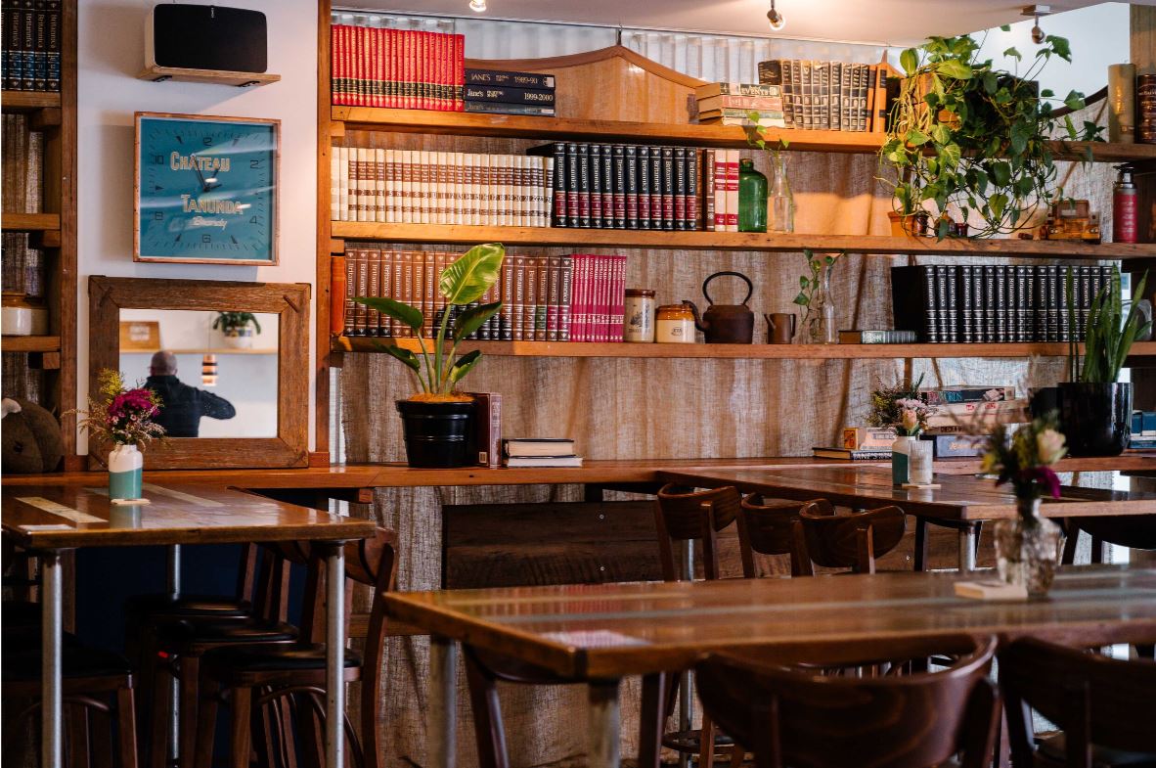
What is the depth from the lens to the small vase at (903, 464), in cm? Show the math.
Edge pixels: (904, 435), (897, 486)
Real span across the line of sight ~ 15.4 cm
Span in pixels = sqrt((904 - 897)**2 + (486 - 435)**2) = 51 px
Focal length ~ 1410 px
Depth = focal length * real span / span in pixels = 1410 * 15.4 / 51 = 425.8 cm
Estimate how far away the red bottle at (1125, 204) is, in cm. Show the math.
Edge pixels: (1125, 165), (1125, 243)
Real span across the line of sight ~ 32.0 cm
Span in pixels = 243 - 165 = 78 px
Depth = focal length * real span / span in pixels = 1410 * 32.0 / 78 = 578.5 cm
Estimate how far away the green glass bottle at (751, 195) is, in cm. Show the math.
Edge pixels: (752, 160), (751, 232)
Real span across the line of sight ~ 27.7 cm
Span in pixels = sqrt((752 - 751)**2 + (232 - 160)**2) = 72 px
Depth = focal length * real span / span in pixels = 1410 * 27.7 / 72 = 542.5 cm
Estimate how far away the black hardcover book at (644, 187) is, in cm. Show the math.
Edge pixels: (644, 145), (644, 229)
Real span across the line of sight ~ 31.0 cm
Span in pixels = 229 - 145 = 84 px
Depth = focal length * real span / span in pixels = 1410 * 31.0 / 84 = 520.4 cm
